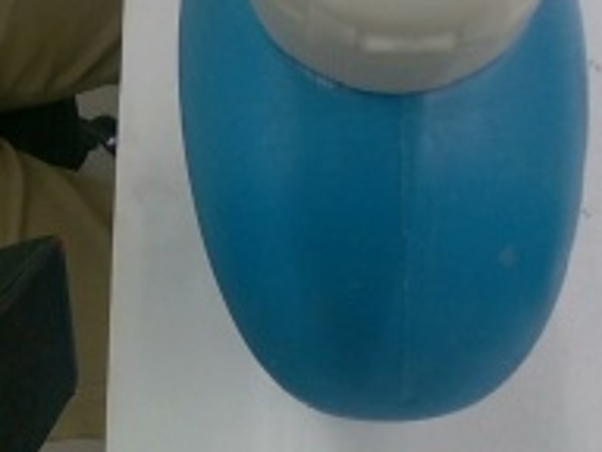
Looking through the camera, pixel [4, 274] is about 8 cm away.
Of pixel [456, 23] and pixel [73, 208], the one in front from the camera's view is pixel [456, 23].
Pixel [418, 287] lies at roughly 8 cm from the camera.
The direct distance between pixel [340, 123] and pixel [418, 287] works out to 2 cm.
